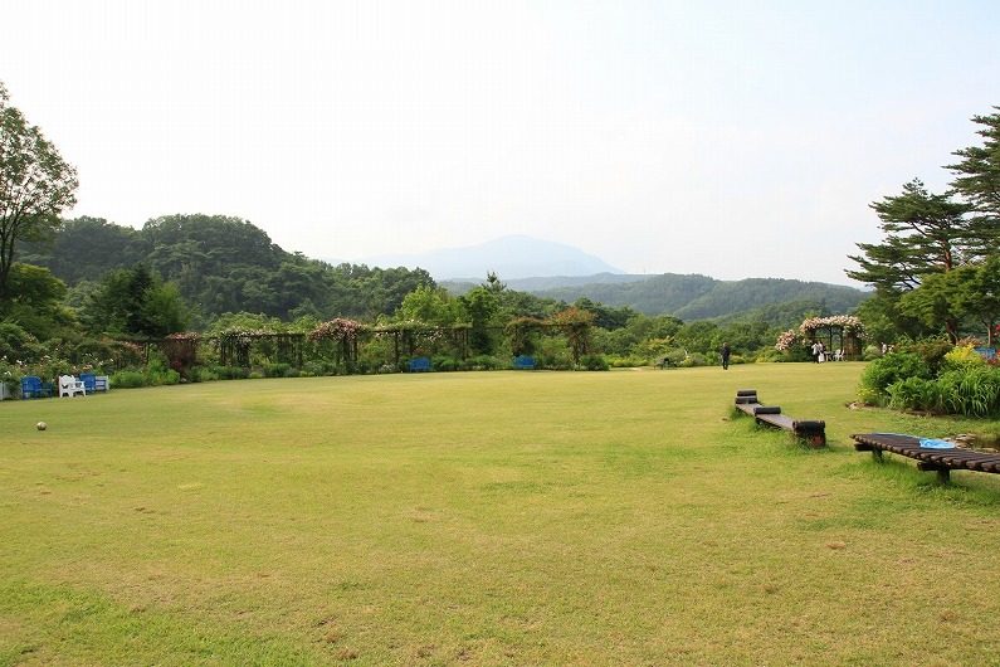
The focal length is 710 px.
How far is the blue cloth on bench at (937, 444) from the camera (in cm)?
618.8
